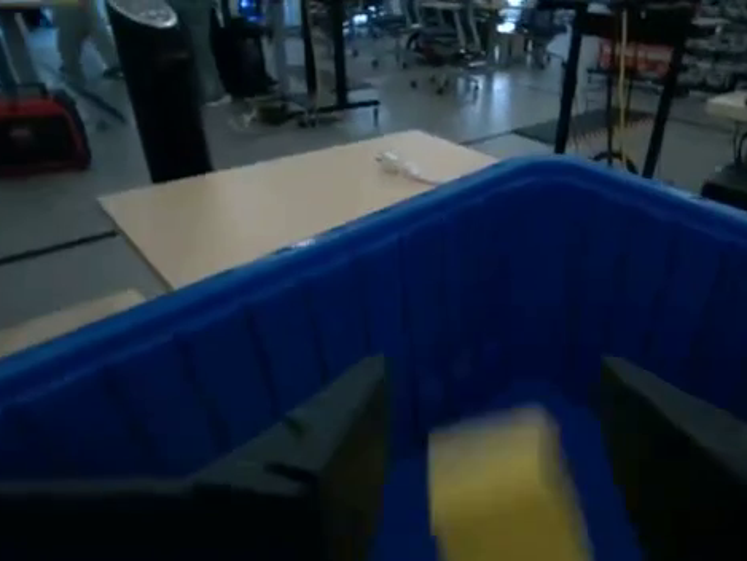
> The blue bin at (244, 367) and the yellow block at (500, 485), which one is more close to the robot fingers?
The yellow block
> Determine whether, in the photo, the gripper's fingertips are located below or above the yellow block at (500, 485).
Above
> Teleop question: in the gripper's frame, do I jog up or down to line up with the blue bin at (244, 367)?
Down
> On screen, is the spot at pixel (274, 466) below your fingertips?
Yes
